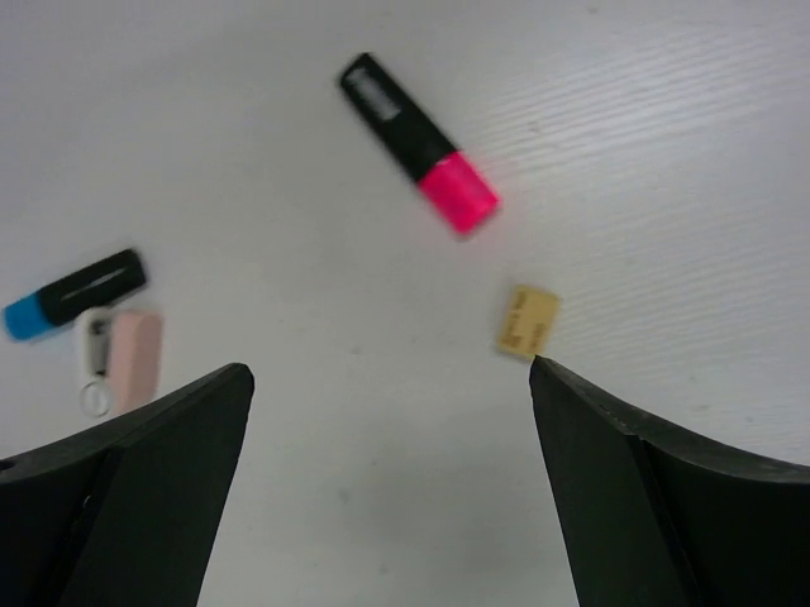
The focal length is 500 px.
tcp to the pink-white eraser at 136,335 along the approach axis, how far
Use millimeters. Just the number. 91
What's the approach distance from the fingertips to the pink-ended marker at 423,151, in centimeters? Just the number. 13.2
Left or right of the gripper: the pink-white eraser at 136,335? left
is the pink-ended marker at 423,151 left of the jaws no
